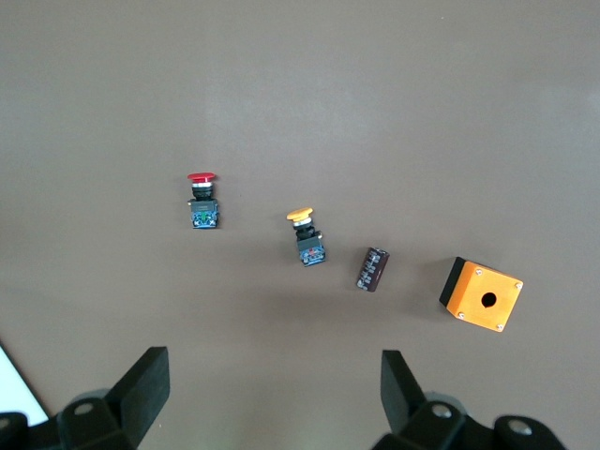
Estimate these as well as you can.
Q1. What distance lies between the orange box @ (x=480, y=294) and the tips of the gripper?
A1. ~0.418 m

Q2. The red-capped button: how far above or below the gripper axis, as the wrist camera sees it?
A2. Up 0.087 m

Q3. Tell me how much farther the gripper must advance to line up with the red-capped button.
A3. ~0.357 m

Q4. Is the red-capped button to your left, gripper-wise? (yes/no)
A4. Yes

